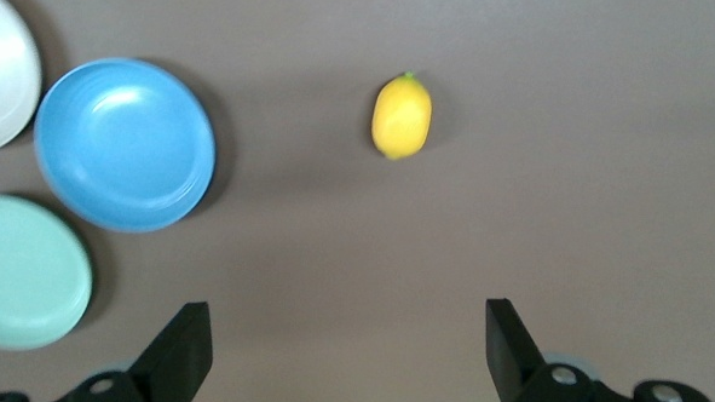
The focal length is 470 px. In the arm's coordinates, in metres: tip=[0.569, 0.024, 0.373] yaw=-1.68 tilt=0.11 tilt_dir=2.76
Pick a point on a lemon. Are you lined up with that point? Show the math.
Lemon: pixel (403, 107)
Spot straight below the gripper: (376, 120)
Gap right in the image ≈ 0.028 m
Gap up in the image ≈ 0.016 m
Image right, in the arm's axes = (cos(yaw), sin(yaw)) = (cos(-1.68), sin(-1.68)) = (-0.109, -0.994)
Image up, in the arm's axes = (-sin(yaw), cos(yaw)) = (0.994, -0.109)
Move = gap right × image right + gap up × image up = 0.028 × (-0.109, -0.994) + 0.016 × (0.994, -0.109) = (0.013, -0.030) m
Goal = tip + move = (0.569, 0.024) + (0.013, -0.030) = (0.582, -0.006) m
Distance to move = √(0.013² + (-0.030)²) = 0.033 m
Lined up (within 0.02 m)? 0.033 ≥ 0.02, so no
